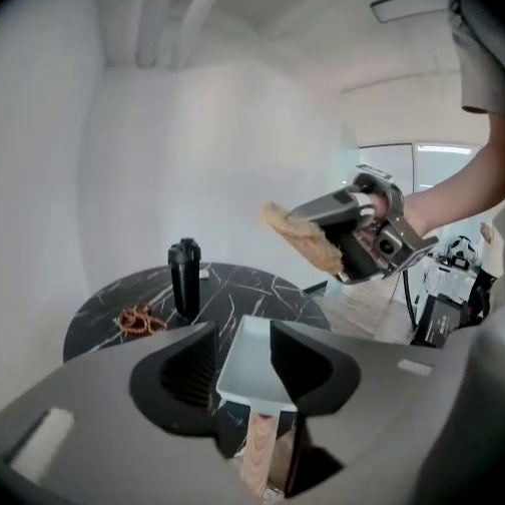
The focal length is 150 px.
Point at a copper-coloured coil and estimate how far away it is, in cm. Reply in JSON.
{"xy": [139, 319], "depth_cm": 34.4}
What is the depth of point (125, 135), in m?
0.636
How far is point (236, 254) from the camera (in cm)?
116.3
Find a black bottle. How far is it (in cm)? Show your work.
Position in the image: (183, 277)
Opposite edges: (171, 280), (199, 280)
Size in pixels = 199 - 171 = 28 px
Actual size ≈ 7.5 cm
Distance from the camera = focal length * actual size / size in pixels = 150 * 7.5 / 28 = 40.2 cm
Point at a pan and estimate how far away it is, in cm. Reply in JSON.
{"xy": [249, 370], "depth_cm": 24.5}
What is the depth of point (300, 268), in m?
1.600
